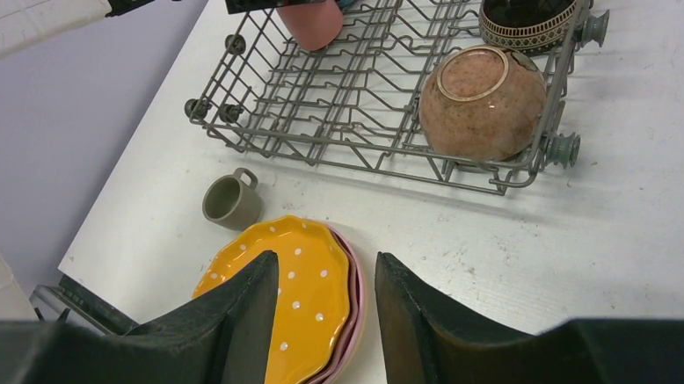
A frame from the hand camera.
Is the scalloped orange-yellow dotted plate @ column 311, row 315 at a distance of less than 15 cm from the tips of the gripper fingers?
No.
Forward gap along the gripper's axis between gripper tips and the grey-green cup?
25.6 cm.
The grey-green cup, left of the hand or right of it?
Left.
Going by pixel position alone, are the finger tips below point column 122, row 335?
No.
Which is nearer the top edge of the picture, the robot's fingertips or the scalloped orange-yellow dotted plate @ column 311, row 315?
The robot's fingertips.
